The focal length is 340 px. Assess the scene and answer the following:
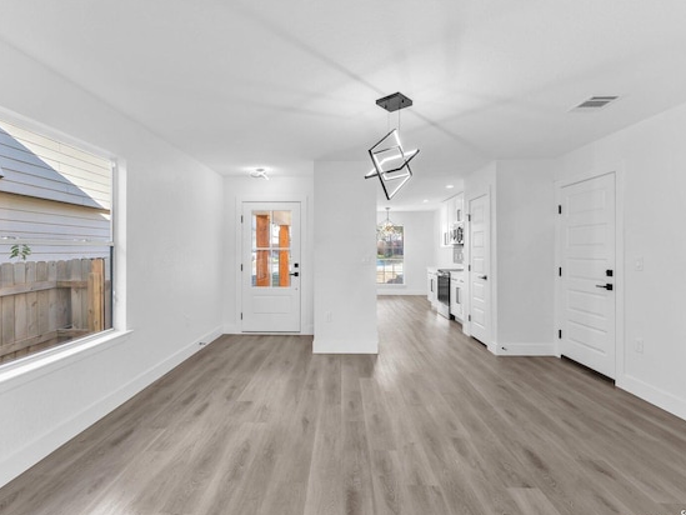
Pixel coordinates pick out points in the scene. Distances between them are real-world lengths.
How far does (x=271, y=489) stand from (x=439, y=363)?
8.97 feet

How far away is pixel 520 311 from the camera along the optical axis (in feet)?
14.8

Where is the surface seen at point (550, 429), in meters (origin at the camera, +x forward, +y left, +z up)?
(2.62, -1.56, -1.29)

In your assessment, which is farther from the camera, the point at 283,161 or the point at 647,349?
the point at 283,161

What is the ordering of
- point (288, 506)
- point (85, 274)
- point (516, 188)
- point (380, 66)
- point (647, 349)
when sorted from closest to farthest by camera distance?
1. point (288, 506)
2. point (380, 66)
3. point (85, 274)
4. point (647, 349)
5. point (516, 188)

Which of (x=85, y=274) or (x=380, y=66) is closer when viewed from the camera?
(x=380, y=66)

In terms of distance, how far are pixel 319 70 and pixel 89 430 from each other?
10.0ft

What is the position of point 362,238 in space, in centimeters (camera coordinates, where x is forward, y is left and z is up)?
(454, -26, 26)

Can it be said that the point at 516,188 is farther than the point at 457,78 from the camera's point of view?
Yes

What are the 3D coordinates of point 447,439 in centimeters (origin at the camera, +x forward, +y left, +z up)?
(245, -74, -129)

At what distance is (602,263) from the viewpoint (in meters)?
3.74

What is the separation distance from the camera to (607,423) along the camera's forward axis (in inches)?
108

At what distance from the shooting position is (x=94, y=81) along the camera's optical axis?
2391 mm

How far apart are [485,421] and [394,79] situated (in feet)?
8.69

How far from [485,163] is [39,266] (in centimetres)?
486

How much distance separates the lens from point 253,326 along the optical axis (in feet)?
17.9

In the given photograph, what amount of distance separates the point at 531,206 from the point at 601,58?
2563mm

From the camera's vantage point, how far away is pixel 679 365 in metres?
2.91

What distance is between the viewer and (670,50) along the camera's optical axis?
2.11 m

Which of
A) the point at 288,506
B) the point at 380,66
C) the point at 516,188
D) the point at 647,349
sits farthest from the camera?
the point at 516,188

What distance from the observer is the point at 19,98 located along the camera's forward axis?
203 cm

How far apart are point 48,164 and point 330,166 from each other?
2.94m

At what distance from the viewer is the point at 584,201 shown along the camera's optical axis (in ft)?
13.1
